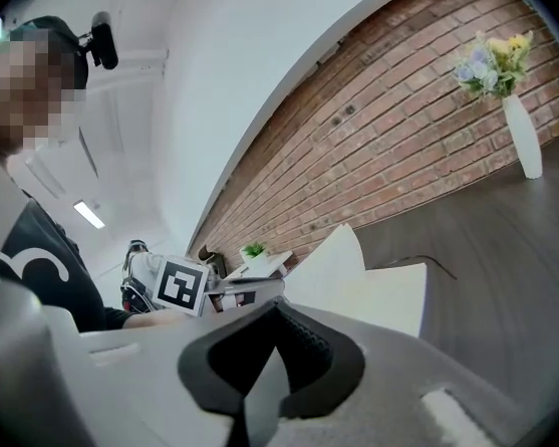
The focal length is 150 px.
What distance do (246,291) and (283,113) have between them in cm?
75.8

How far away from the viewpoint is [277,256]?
1046 millimetres

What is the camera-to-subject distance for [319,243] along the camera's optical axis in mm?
828

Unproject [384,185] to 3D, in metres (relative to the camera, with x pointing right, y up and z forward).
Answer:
(0.403, 0.149, 0.513)

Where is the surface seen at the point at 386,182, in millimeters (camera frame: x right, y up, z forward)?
(406, 159, 504)

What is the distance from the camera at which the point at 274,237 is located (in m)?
1.059

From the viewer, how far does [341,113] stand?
1.628 feet

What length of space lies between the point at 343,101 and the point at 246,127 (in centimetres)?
43.1

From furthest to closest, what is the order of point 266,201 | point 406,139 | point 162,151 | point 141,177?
point 141,177
point 162,151
point 266,201
point 406,139

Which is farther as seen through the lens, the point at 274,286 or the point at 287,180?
the point at 287,180

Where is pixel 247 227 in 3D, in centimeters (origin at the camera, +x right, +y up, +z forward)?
(-26.2, -3.2, 122.6)

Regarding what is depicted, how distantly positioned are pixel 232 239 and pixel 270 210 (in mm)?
717

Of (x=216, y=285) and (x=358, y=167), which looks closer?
(x=216, y=285)

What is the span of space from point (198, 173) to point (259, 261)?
0.855 m

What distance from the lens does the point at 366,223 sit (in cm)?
61.9

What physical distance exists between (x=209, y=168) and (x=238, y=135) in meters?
0.408

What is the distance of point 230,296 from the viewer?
0.624 feet

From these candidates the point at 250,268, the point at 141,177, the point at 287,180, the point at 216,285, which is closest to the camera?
the point at 216,285

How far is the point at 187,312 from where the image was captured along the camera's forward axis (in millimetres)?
151

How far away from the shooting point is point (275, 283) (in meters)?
0.230

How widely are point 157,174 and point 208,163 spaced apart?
2.010m

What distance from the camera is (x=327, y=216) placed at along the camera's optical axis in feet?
2.400

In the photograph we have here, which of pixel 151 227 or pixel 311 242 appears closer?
pixel 311 242
